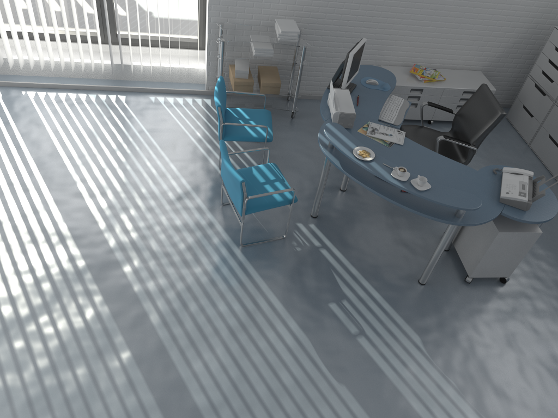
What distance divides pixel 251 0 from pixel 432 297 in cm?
327

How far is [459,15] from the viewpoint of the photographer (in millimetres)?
5150

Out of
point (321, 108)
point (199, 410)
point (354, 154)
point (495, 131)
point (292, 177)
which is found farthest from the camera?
point (495, 131)

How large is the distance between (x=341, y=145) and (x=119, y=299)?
1917 mm

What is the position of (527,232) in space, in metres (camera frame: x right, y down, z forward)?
(1.81, 0.17, 3.52)

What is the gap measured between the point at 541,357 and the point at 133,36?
502cm

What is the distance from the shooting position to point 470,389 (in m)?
3.22

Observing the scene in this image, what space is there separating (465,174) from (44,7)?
455cm

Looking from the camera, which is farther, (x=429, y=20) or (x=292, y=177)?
(x=429, y=20)

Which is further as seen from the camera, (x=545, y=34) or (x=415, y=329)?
(x=545, y=34)

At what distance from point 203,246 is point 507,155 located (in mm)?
3536

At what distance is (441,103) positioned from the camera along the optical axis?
5.36 m

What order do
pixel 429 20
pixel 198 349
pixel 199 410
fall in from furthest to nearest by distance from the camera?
1. pixel 429 20
2. pixel 198 349
3. pixel 199 410

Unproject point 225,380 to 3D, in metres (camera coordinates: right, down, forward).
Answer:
(-0.34, 1.09, 3.05)

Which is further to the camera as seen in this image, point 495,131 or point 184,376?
point 495,131

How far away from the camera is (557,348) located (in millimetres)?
3552

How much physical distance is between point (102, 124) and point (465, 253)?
11.7 feet

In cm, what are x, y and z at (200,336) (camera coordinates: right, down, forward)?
(-53, 86, 325)

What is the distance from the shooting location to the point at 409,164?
367cm

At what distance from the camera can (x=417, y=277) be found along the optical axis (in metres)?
3.87

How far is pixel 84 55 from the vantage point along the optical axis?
17.3 feet

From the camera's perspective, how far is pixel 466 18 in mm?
5189

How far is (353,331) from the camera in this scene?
3.43 meters
